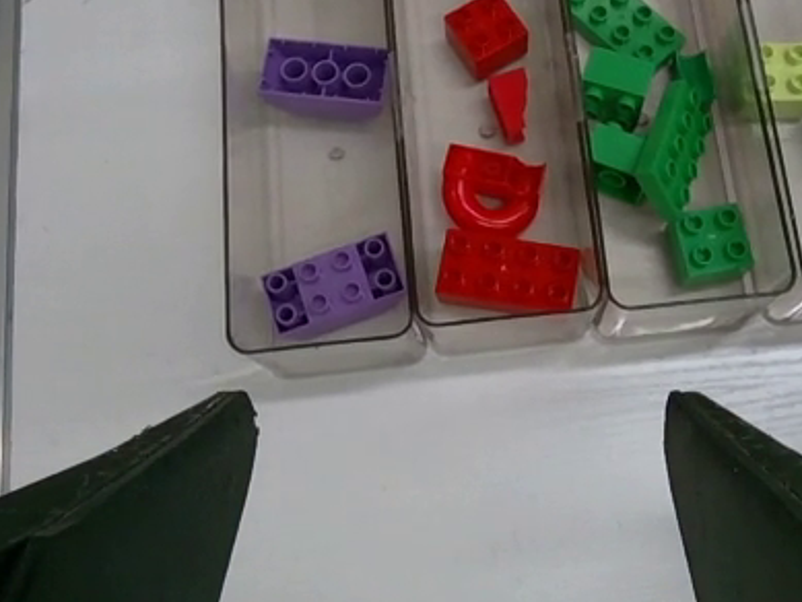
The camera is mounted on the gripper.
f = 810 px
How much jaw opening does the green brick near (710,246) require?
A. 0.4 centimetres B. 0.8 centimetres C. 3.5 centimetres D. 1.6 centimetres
C.
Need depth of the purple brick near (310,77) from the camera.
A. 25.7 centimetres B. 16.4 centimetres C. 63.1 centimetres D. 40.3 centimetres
D.
